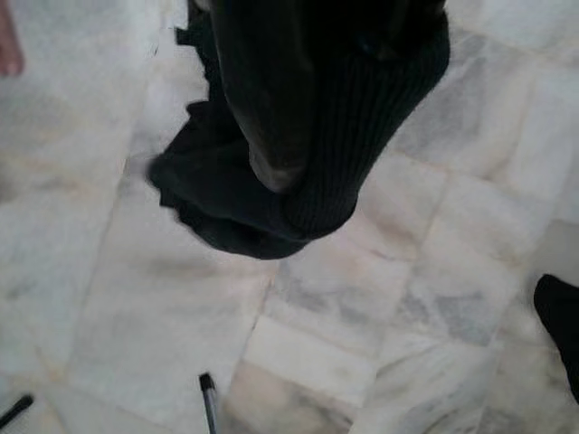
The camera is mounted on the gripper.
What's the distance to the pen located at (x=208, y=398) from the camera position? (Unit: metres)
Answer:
about 0.675 metres
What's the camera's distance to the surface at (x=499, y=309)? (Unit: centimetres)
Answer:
about 77.2 centimetres
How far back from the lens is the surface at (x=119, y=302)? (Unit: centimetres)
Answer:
about 64.8 centimetres
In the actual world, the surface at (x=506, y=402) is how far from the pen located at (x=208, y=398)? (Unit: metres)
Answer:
about 0.708 metres
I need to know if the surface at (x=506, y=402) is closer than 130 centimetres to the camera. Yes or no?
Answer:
yes
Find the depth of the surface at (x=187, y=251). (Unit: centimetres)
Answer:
about 64.2 centimetres
